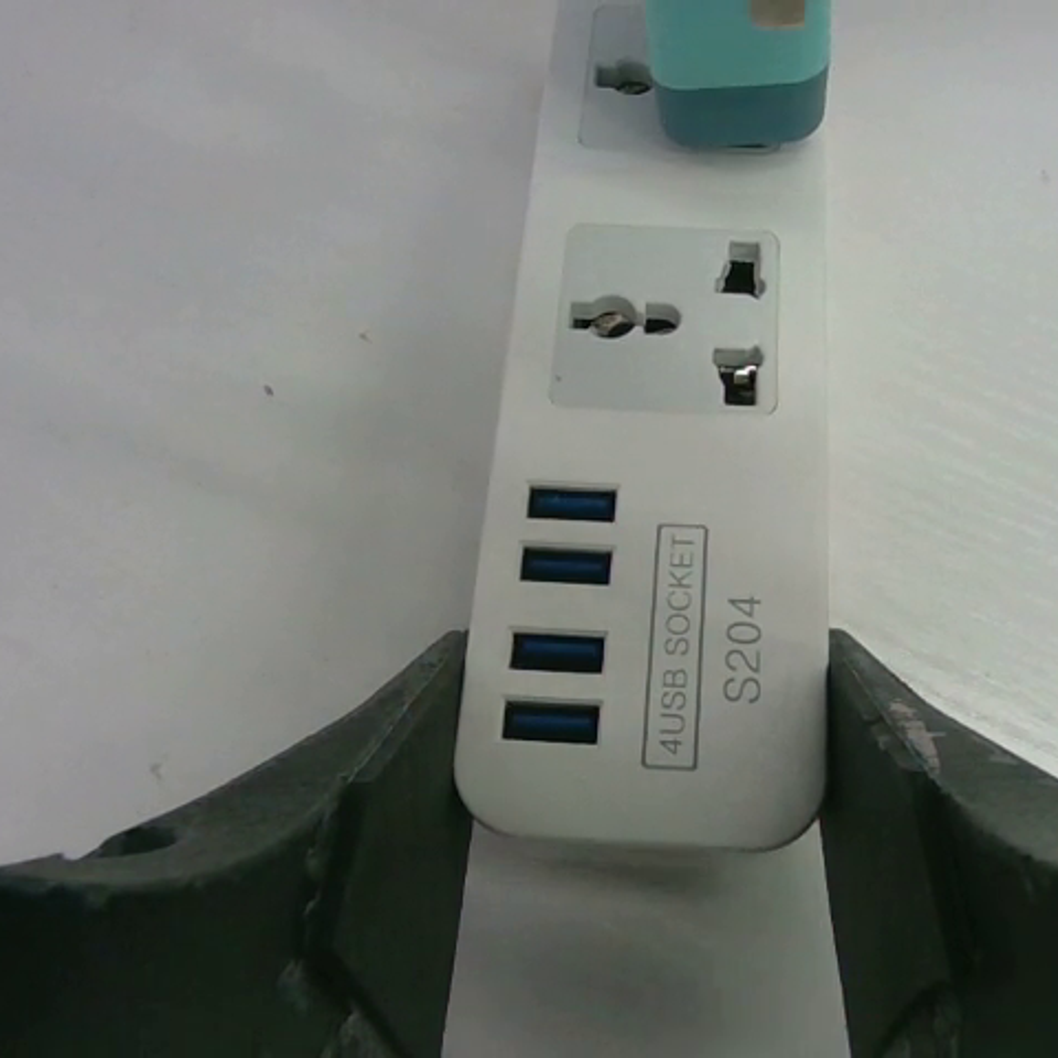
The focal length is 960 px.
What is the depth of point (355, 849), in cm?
8.2
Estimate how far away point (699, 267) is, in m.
0.147
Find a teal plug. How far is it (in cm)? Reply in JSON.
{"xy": [739, 49], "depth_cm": 14.1}
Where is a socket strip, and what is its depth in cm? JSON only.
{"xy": [642, 721], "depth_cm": 12.5}
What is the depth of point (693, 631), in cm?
12.9
